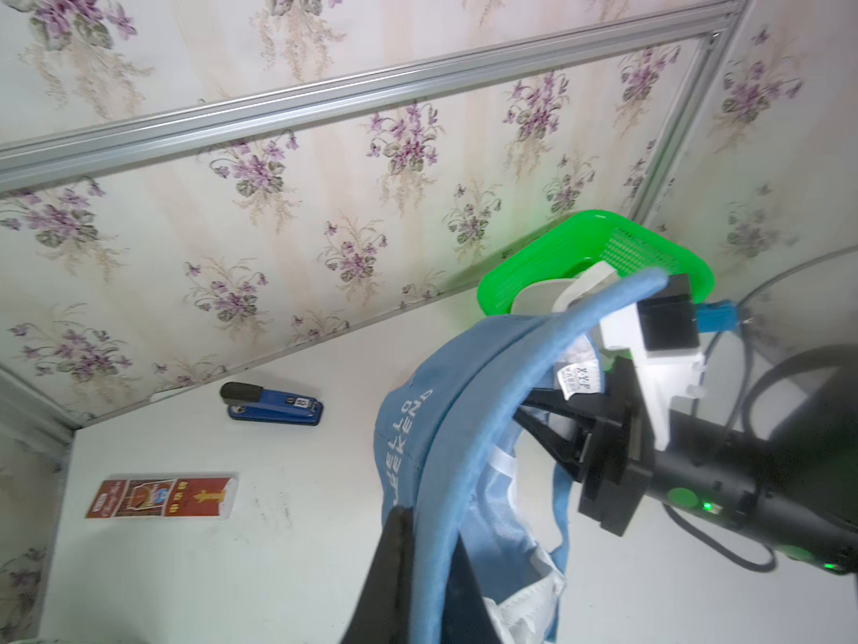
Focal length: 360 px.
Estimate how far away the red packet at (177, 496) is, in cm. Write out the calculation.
True size: about 19.8 cm
Opposite edges: (95, 496), (233, 496)
Size in the image = 233 - 95 = 138 px
Depth = focal length * true size / size in the image = 360 * 19.8 / 138 = 51.7 cm
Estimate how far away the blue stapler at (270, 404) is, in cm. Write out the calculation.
True size: about 15.0 cm
Opposite edges: (222, 399), (322, 410)
Size in the image = sqrt((322 - 222)^2 + (410 - 399)^2) = 101 px
Depth = focal length * true size / size in the image = 360 * 15.0 / 101 = 53.5 cm
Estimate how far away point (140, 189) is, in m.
0.45
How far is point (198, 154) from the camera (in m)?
0.45
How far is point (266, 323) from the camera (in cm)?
65.0
